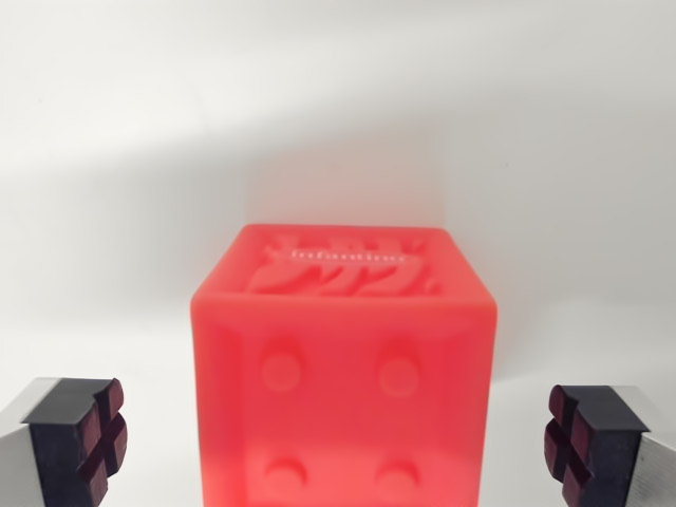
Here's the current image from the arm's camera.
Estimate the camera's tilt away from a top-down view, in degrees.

About 17°.

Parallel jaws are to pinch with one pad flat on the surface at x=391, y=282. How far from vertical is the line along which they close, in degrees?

About 88°.

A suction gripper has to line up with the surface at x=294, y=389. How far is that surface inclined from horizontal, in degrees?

About 3°.

